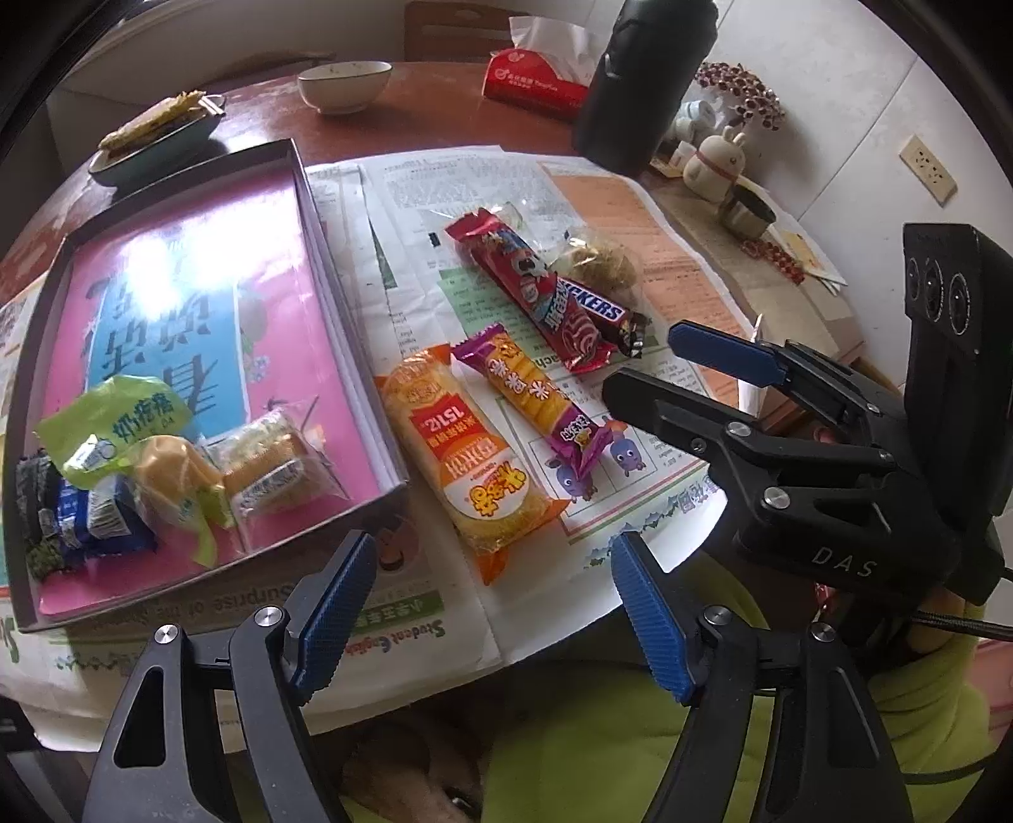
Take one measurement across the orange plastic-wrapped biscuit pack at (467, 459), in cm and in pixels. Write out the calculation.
Real size: about 9.2 cm
Opposite edges: (396, 364), (525, 535)
Size in the image = sqrt((525 - 396)^2 + (535 - 364)^2) = 214 px
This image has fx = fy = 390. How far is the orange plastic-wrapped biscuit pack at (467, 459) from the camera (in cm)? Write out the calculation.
Distance from the camera = focal length * real size / size in the image = 390 * 9.2 / 214 = 16.8 cm
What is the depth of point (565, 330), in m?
0.203
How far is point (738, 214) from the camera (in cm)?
35.1
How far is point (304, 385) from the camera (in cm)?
16.8
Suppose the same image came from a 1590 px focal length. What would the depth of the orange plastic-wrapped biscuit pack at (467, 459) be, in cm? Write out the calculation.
Distance from the camera = focal length * real size / size in the image = 1590 * 9.2 / 214 = 68.4 cm
